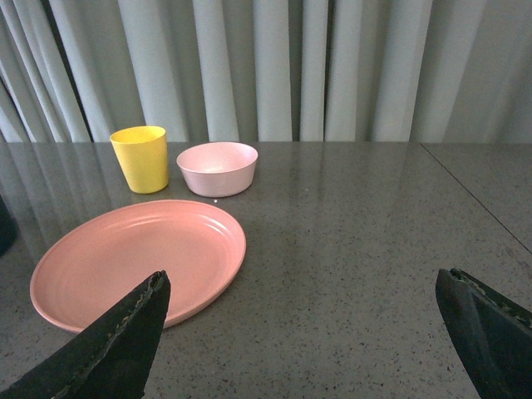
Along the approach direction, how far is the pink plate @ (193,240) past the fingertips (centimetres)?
23.4 cm forward.
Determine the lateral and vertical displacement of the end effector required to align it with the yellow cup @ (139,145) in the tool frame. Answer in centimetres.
Move 18.1 cm left and 8.6 cm down.
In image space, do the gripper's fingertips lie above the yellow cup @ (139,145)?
No.
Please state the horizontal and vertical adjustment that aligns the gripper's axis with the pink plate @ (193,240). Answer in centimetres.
Move 9.3 cm left and 15.9 cm down.
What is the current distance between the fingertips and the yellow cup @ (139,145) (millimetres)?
approx 403 mm
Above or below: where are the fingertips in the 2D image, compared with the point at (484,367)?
In the 2D image, the fingertips are above the point at (484,367).
